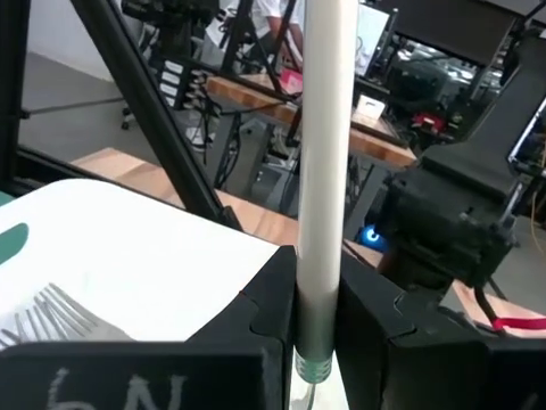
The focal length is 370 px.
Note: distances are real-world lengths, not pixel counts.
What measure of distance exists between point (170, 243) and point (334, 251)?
0.571 feet

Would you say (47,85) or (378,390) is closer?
(378,390)

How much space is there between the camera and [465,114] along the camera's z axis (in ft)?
10.663

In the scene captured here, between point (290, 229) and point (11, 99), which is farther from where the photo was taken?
point (290, 229)

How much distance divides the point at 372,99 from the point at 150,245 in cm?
196.9

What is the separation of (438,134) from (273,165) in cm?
179.9

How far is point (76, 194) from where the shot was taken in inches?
8.64

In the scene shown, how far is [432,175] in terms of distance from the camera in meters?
0.268

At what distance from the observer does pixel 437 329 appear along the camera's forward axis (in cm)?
6.1

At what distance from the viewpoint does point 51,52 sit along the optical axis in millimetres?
3471

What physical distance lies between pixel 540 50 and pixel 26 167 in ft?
1.619

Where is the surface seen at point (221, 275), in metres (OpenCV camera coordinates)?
(-0.032, 0.043, 0.233)

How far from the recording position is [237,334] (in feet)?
0.196

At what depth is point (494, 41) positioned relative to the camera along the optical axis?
3628 millimetres

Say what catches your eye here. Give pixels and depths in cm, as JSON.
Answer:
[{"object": "white fork handle", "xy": [325, 171], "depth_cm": 7.5}]

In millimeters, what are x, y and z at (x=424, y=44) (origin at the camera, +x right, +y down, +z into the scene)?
(1540, -1619, 3675)

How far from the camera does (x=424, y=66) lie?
3552mm

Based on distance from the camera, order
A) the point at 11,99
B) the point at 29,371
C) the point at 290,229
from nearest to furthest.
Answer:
the point at 29,371, the point at 11,99, the point at 290,229
